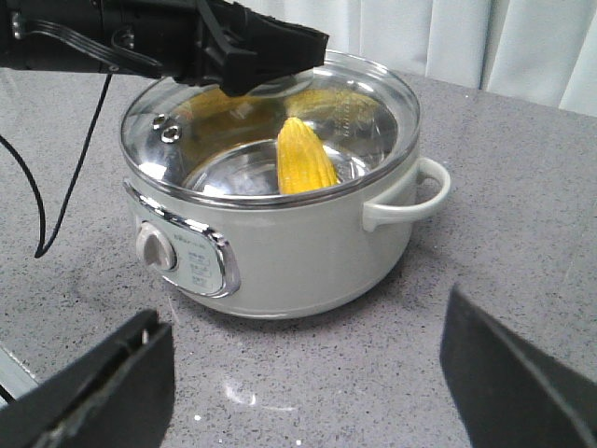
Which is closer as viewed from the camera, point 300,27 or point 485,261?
point 300,27

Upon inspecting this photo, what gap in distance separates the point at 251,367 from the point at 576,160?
44.1 centimetres

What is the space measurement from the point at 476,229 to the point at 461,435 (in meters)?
0.211

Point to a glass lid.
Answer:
(372,104)

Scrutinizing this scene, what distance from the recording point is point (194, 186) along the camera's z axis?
0.418 metres

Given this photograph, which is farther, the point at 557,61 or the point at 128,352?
the point at 557,61

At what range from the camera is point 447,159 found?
550 millimetres

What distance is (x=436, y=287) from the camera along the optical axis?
1.322 feet

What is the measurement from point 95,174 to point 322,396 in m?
0.391

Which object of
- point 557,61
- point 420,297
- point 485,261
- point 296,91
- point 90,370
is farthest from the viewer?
point 557,61

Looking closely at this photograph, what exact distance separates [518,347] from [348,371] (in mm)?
275

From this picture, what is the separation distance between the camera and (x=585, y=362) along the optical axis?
0.343m

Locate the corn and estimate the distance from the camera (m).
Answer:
(303, 158), 0.398 m

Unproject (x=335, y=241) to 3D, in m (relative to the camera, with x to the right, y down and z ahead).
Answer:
(0.027, 0.019, 0.315)

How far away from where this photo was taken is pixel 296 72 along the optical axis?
0.321 metres

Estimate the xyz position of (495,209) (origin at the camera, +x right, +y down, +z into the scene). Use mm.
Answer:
(207, -4, 478)

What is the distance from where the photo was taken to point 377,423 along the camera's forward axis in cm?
31.6

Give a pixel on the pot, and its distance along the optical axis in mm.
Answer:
(281,243), 305 mm

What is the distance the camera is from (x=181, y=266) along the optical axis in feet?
1.080

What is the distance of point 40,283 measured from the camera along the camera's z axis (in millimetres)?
429

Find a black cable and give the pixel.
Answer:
(41,213)
